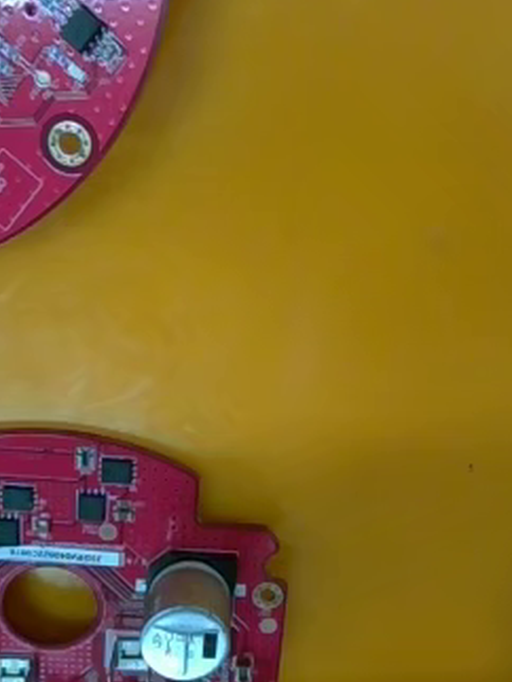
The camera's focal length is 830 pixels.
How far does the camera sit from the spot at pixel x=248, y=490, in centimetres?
15.8 centimetres

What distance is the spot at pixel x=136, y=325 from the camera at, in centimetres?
14.3 centimetres

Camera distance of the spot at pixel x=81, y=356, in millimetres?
145 millimetres

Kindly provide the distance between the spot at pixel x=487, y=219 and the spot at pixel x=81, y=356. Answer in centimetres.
7.2 centimetres

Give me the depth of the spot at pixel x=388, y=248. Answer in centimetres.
13.7 centimetres

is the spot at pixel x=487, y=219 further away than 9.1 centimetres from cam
yes

